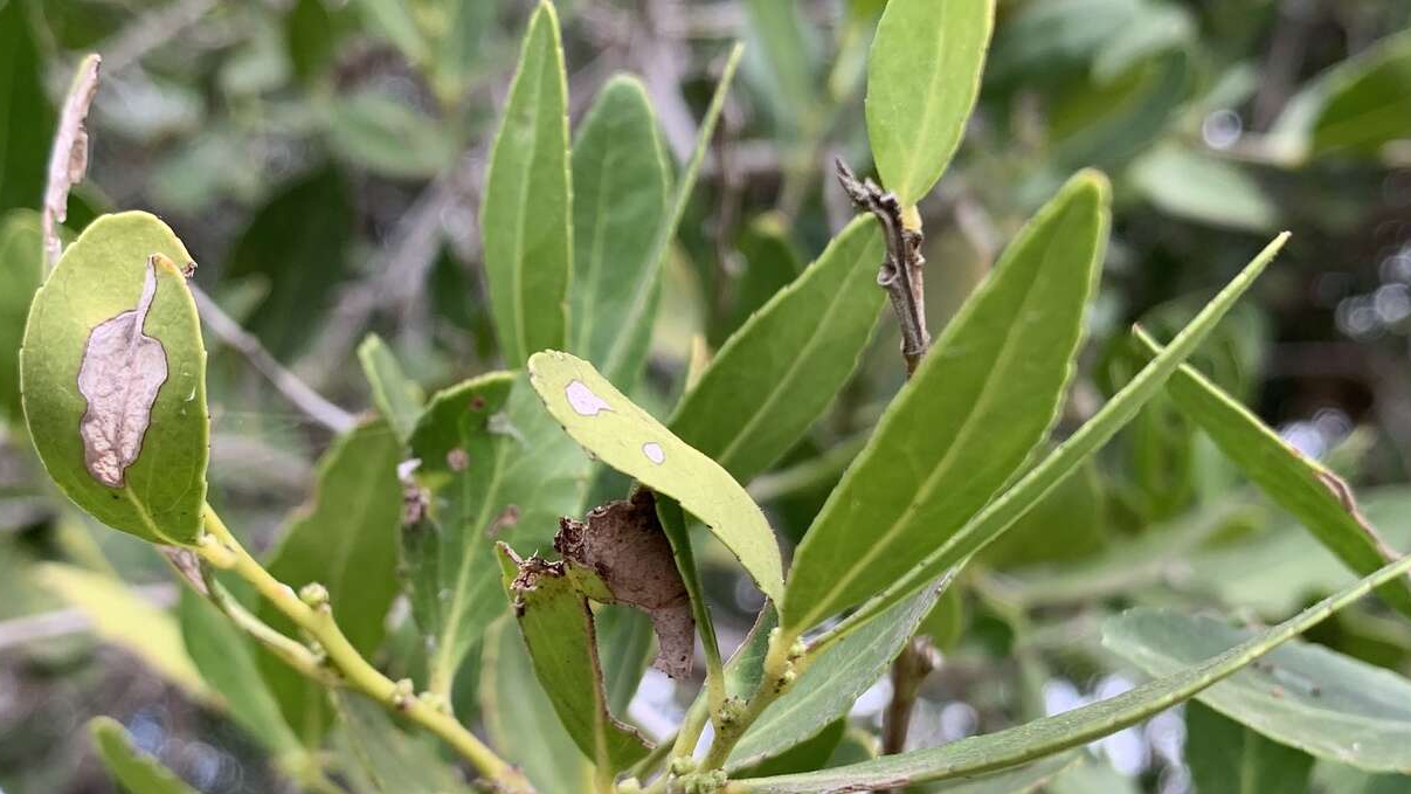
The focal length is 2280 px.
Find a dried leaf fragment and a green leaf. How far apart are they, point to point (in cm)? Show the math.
Dried leaf fragment: pixel (119, 387), depth ~ 15.8 cm
Green leaf: pixel (1070, 725), depth ~ 15.7 cm
Gap across the image ~ 7.0 cm
Depth gap = 15.8 - 15.7 = 0.1 cm
Total distance = sqrt(gap across the image**2 + depth gap**2) = sqrt(7.0**2 + 0.1**2) = 7.0 cm
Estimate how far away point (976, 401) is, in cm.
15.2
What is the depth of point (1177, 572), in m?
0.298
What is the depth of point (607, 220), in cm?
20.8
